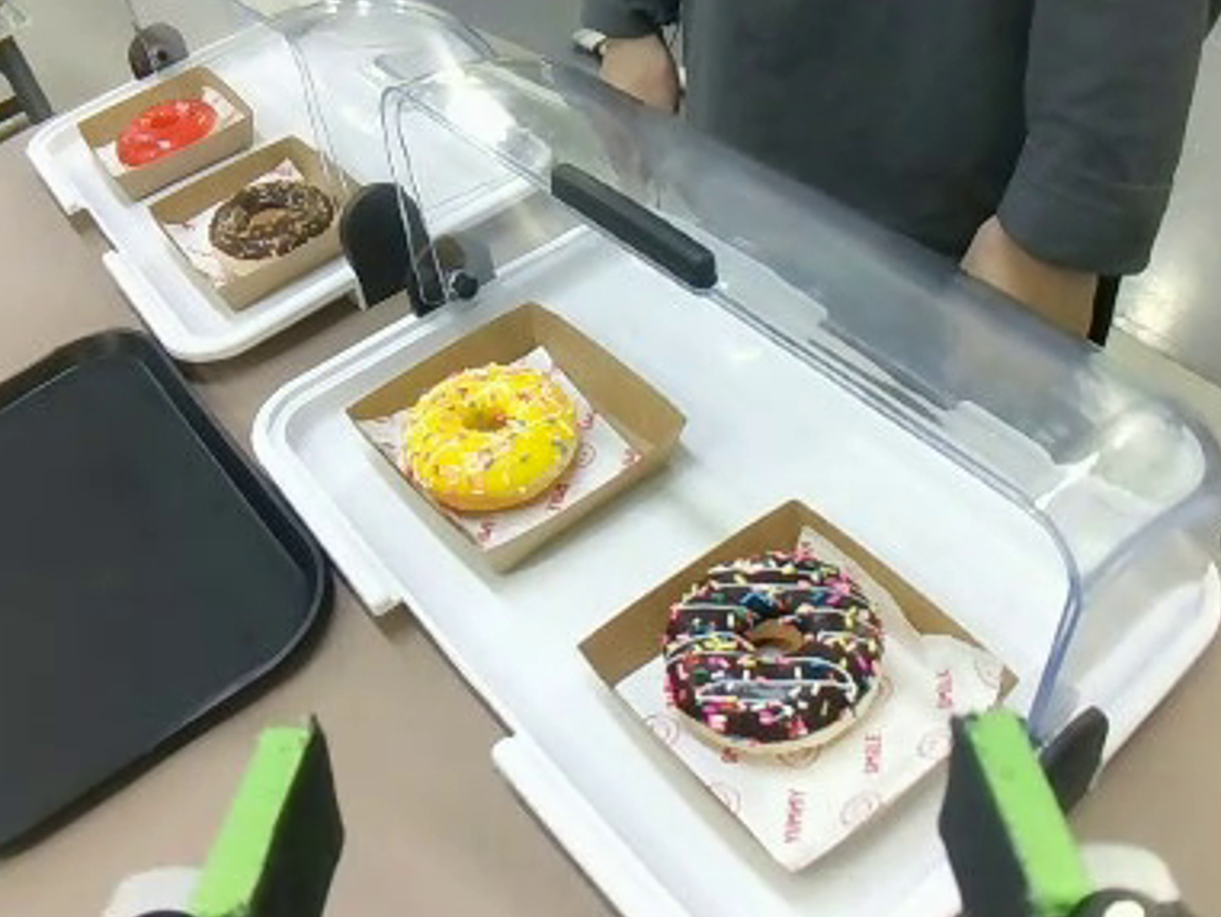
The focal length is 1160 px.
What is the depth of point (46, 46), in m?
3.435
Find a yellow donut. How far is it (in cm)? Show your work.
Pixel: (498, 428)
Edges: (409, 450), (574, 426)
Apparent span = √((574 - 409)² + (450 - 426)²) = 167 px
True span ≈ 8.5 cm
Depth = focal length × true span / apparent span = 1160 × 8.5 / 167 = 59.0 cm
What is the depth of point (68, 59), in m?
3.299
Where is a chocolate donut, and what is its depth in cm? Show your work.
Pixel: (773, 649)
Edges: (664, 652), (879, 652)
Apparent span = 879 - 664 = 215 px
True span ≈ 9.0 cm
Depth = focal length × true span / apparent span = 1160 × 9.0 / 215 = 48.6 cm
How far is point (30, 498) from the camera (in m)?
0.655
